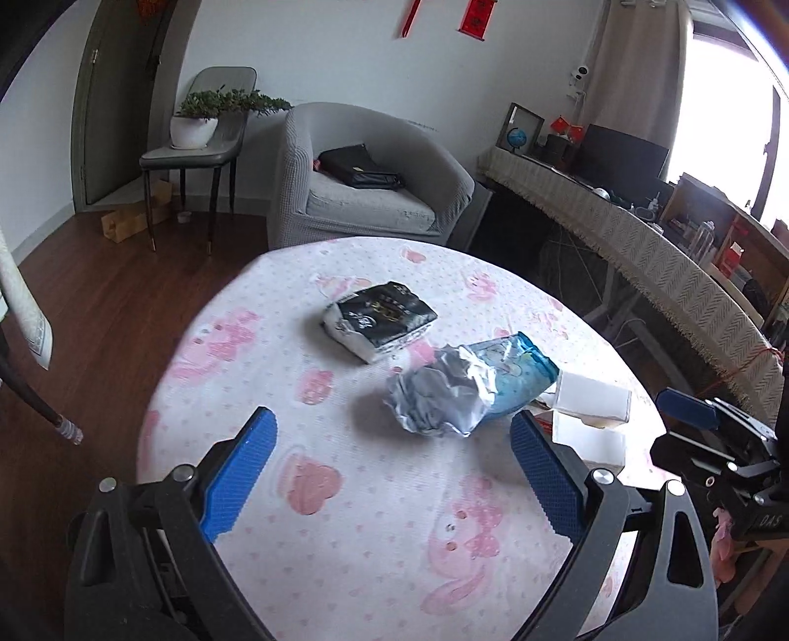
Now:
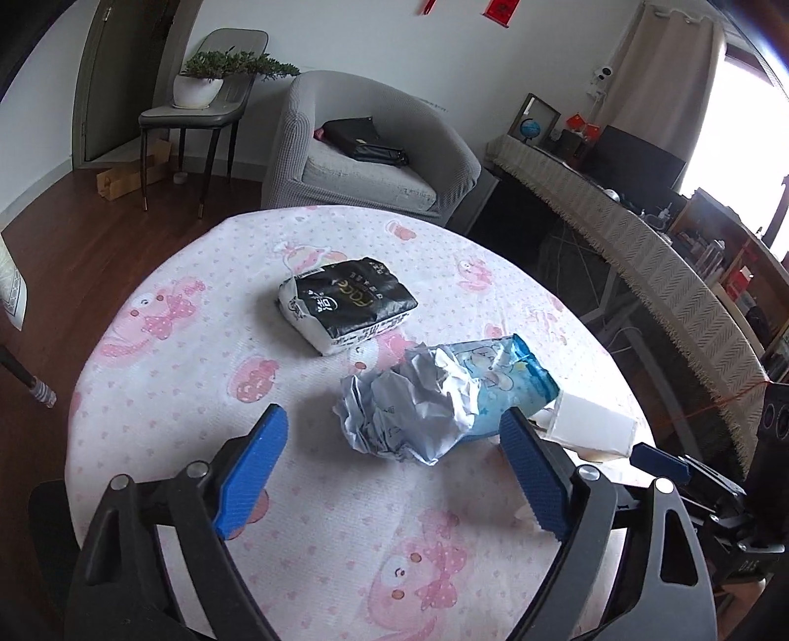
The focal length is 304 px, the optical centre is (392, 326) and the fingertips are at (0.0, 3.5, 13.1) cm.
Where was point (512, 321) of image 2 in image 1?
[517, 324]
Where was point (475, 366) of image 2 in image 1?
[489, 359]
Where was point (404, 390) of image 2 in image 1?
[439, 379]
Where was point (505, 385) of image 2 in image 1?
[515, 372]
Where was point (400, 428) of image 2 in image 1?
[439, 409]
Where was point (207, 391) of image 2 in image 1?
[277, 399]
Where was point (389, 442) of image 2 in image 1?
[432, 421]
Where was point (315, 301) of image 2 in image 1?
[357, 320]
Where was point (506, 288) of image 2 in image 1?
[510, 296]
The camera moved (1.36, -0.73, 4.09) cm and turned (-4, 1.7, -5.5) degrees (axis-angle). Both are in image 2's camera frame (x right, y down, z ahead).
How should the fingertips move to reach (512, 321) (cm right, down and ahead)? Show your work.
In image 1: (517, 324)
Lens distortion: small
Corrected for the turn = (517, 324) rotated by (4, -1.7, 5.5) degrees = (507, 314)
Parallax in y = 314 − 321 = -7 px, too small to triangulate
Estimated depth ≈ 27.2 cm
Right of the camera ≈ 11.3 cm
Down from the camera ≈ -0.5 cm
Offset = (right, down, depth) − fingertips = (11.3, -0.5, 27.2) − (0.0, 3.5, 13.1) = (11.3, -4.0, 14.1) cm
If I closed now, would that point be between the fingertips? no
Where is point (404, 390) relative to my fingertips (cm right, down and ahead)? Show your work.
In image 1: (439, 379)
Lens distortion: small
Corrected for the turn = (439, 379) rotated by (4, -1.7, 5.5) degrees = (425, 361)
Parallax in y = 361 − 390 = -29 px
Pixels from centre = 361 − 326 = 35 px
Depth = (focal length × move down − pixels from centre × move ahead) / parallax = (304 × (-0.73) − 35 × 4.09) / (-29) = (-221.92 − 143.15) / (-29) = -365.07 / (-29) = 12.6 cm
Right of the camera = (x − centre x) × depth / focal length = (404 − 392) × 12.6 / 304 = 0.5 cm
Down from the camera = (y − centre y) × depth / focal length = (390 − 326) × 12.6 / 304 = 2.7 cm
Offset = (right, down, depth) − fingertips = (0.5, 2.7, 12.6) − (0.0, 3.5, 13.1) = (0.5, -0.8, -0.5) cm
If I closed now, would that point be between the fingertips? yes
